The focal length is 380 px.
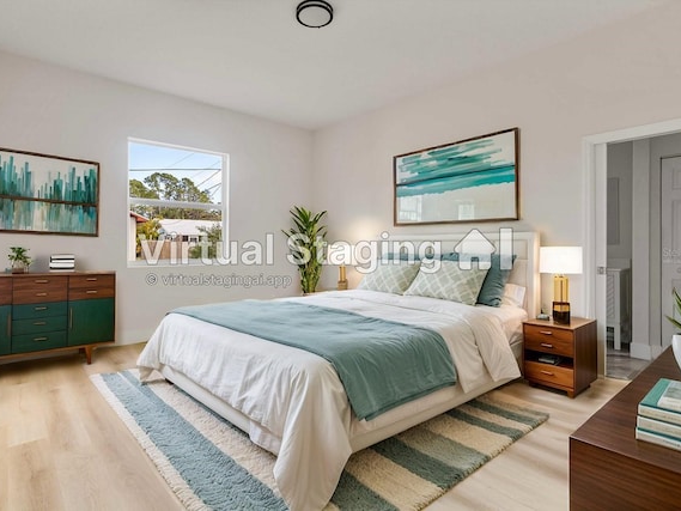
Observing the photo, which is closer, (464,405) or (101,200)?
(464,405)

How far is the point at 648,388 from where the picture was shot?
1521 mm

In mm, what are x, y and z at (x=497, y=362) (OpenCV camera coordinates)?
(1083, 739, 2692)

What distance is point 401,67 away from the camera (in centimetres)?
377

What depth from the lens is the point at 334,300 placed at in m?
3.49

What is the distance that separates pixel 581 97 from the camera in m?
3.24

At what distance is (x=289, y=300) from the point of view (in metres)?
3.54

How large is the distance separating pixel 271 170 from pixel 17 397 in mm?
3751

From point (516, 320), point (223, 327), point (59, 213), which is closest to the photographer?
point (223, 327)

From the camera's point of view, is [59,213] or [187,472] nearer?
[187,472]

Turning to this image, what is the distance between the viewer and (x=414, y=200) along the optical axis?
4.43 meters

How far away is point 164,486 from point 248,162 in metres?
4.15

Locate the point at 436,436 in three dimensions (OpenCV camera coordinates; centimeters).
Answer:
(55, 105, 224)

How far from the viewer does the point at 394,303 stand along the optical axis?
10.9 feet

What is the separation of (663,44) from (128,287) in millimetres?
5242

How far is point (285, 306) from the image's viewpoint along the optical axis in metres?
3.20

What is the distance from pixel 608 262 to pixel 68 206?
5.92 m

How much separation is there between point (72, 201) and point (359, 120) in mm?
3486

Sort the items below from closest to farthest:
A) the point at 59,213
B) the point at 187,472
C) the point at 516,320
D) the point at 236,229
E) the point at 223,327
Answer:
1. the point at 187,472
2. the point at 223,327
3. the point at 516,320
4. the point at 59,213
5. the point at 236,229

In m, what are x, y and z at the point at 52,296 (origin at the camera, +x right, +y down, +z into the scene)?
(-2.58, 0.36, 3.34)

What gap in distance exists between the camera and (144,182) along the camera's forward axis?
4.42 m

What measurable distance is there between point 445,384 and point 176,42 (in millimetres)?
3435

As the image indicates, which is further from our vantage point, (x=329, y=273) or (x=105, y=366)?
(x=329, y=273)
